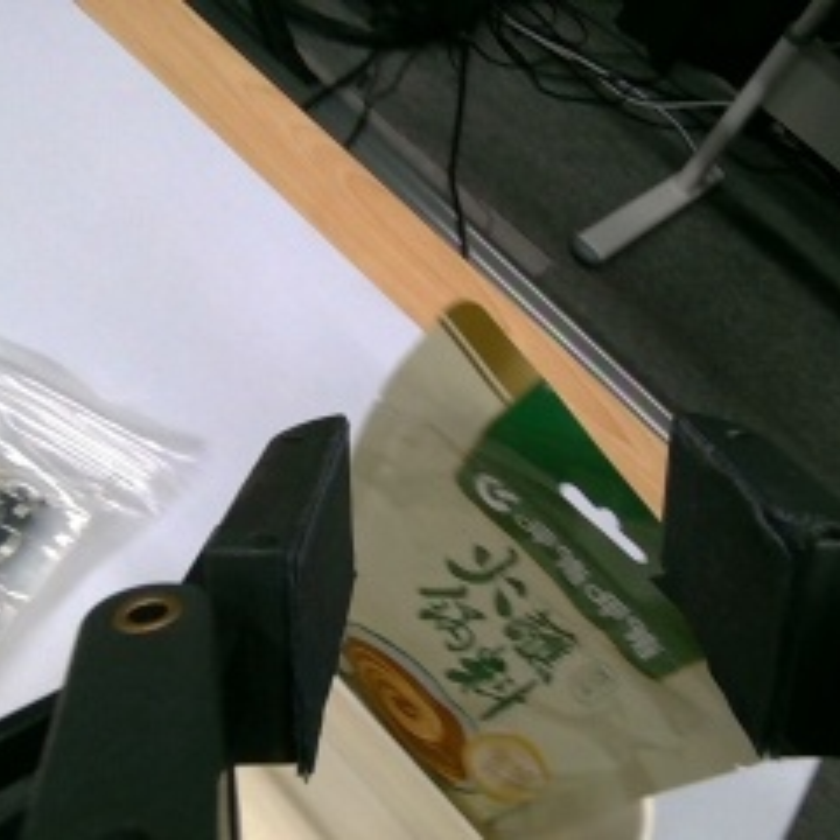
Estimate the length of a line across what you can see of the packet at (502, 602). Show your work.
Physical size ≈ 12.6 cm
Edge pixels: (363, 430), (655, 793)
Size in pixels = √((655 − 363)² + (793 − 430)²) = 466 px
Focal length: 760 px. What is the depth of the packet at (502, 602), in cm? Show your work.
Depth = focal length × physical size / size in pixels = 760 × 12.6 / 466 = 20.5 cm
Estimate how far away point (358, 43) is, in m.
1.583
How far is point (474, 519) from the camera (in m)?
0.199
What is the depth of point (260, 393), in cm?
34.8
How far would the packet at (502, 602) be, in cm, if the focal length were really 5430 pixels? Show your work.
Depth = focal length × physical size / size in pixels = 5430 × 12.6 / 466 = 146.8 cm
